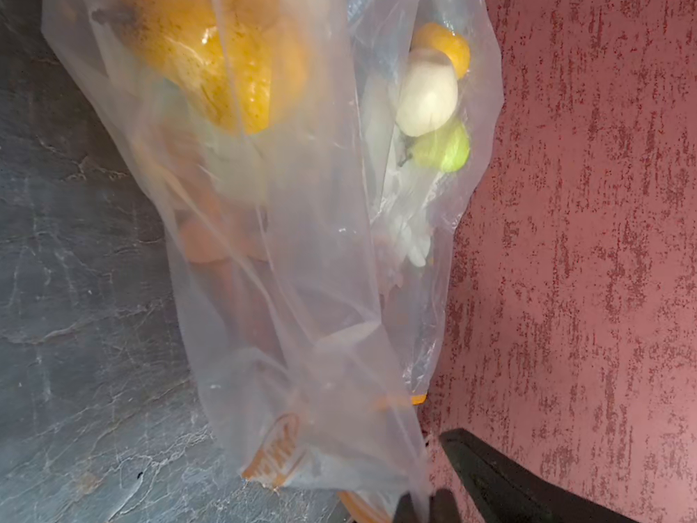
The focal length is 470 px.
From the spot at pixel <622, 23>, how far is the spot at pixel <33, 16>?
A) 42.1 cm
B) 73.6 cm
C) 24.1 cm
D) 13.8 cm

B

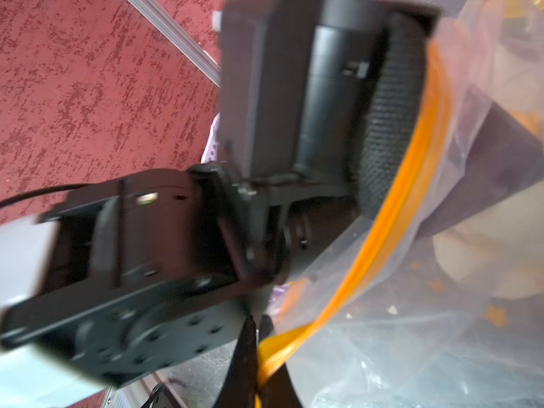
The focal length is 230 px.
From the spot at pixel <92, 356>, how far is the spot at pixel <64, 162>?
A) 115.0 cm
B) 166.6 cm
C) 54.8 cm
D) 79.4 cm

C

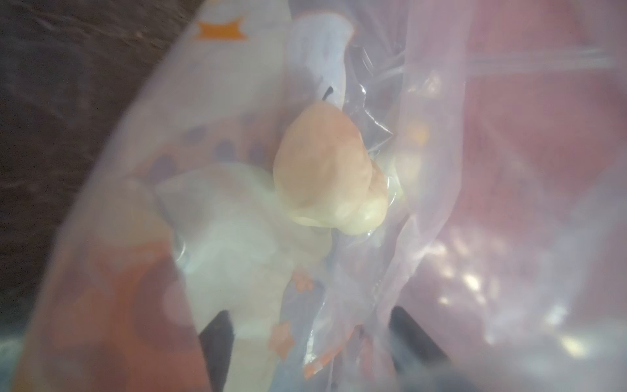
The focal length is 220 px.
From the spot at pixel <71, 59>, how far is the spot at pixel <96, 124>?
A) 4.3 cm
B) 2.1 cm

B

